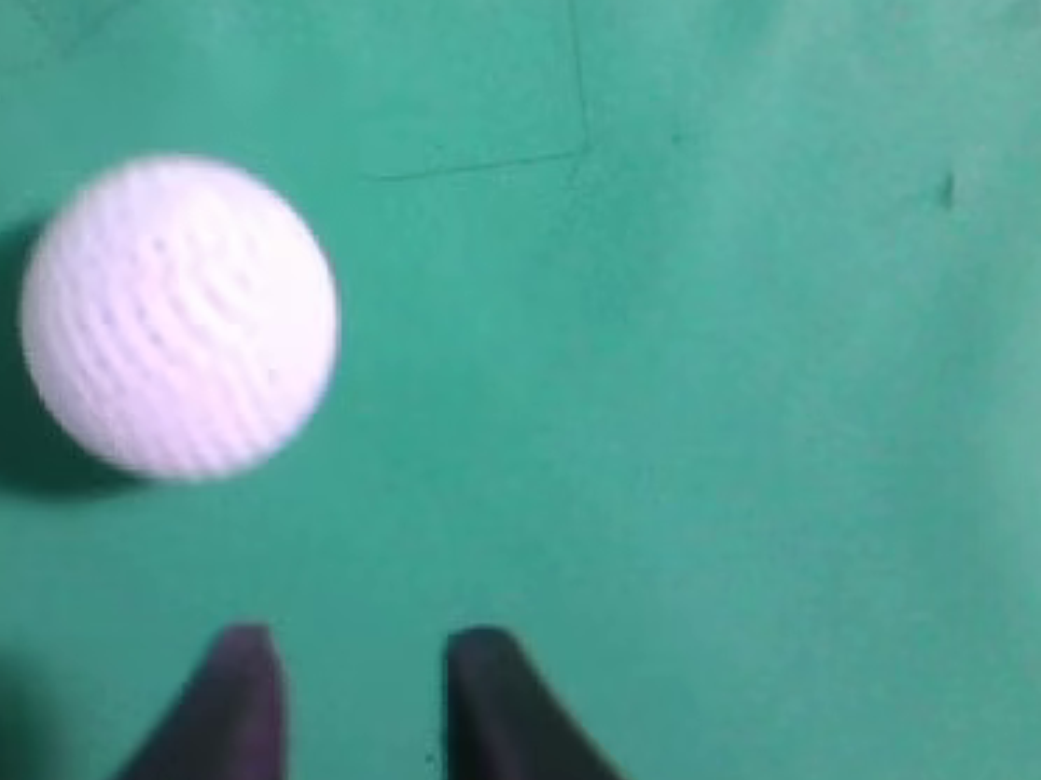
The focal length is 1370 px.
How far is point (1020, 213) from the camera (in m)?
0.19
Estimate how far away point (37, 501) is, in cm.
20.2
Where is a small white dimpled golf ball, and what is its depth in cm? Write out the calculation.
Pixel: (180, 297)
Edges: (179, 157), (179, 479)
Size in pixels = 479 - 157 = 322 px
Physical size: about 3.8 cm
Distance from the camera = focal length * physical size / size in pixels = 1370 * 3.8 / 322 = 16.2 cm
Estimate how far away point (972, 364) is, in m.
0.19
